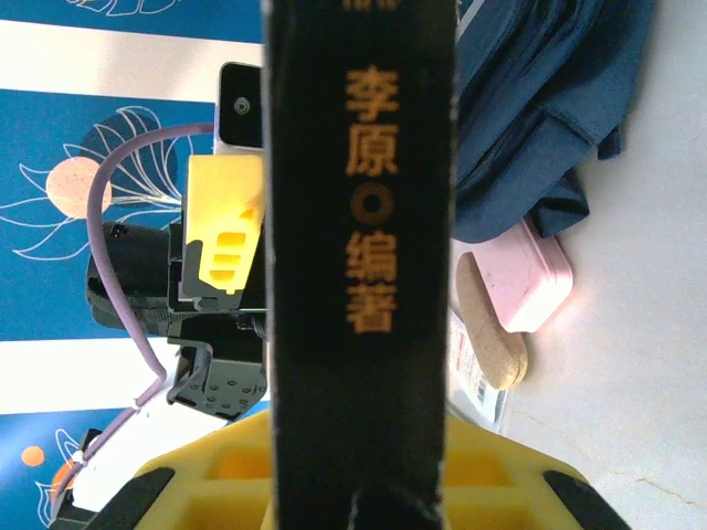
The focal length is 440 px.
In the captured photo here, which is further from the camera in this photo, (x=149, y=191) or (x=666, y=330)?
(x=149, y=191)

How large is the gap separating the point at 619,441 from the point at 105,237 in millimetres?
371

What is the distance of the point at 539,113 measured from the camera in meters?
0.308

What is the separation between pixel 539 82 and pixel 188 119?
62.8 centimetres

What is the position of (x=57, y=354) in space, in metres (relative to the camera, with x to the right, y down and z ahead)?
(-0.498, 0.153, 0.730)

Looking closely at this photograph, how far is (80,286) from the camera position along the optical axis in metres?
0.731

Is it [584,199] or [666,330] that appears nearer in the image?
[666,330]

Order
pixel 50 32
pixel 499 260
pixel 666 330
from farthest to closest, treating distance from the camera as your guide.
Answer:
pixel 50 32 → pixel 499 260 → pixel 666 330

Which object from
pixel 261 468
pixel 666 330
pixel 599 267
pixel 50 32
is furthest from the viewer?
pixel 50 32

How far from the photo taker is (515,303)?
0.387 metres

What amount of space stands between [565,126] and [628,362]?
17.1 cm

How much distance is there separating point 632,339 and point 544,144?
151 millimetres

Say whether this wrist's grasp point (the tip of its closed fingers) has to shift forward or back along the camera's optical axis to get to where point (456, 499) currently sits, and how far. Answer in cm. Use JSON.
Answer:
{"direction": "back", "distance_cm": 3.5}

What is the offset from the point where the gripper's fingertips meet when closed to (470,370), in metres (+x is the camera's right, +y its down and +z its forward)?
(0.142, 0.093, 0.429)

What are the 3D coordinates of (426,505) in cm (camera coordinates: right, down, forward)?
(0.9, 2.8, 5.0)

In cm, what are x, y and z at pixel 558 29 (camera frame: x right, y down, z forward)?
(13.8, -15.7, 28.7)

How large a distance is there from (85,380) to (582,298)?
0.774m

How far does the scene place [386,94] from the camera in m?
0.046

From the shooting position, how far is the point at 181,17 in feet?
2.400

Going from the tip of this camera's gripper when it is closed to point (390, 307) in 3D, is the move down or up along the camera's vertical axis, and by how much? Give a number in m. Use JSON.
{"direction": "up", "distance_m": 0.029}

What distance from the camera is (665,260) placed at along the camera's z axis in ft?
0.889

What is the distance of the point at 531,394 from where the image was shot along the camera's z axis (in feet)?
1.347

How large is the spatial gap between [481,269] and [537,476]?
403mm

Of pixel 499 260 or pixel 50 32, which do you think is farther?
pixel 50 32

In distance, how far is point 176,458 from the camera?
6.6 centimetres

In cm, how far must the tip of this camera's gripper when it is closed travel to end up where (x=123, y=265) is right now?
21.7

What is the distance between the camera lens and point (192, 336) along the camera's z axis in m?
0.300
